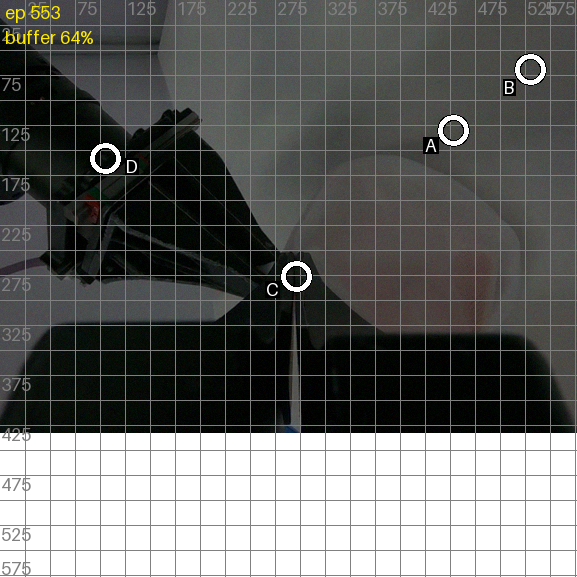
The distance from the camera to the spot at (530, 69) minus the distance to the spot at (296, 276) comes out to 64 millimeters.
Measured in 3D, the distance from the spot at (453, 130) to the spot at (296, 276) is 163 millimeters.
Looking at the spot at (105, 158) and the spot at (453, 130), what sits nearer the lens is the spot at (105, 158).
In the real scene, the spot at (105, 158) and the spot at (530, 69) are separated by 212 millimeters, point to point.
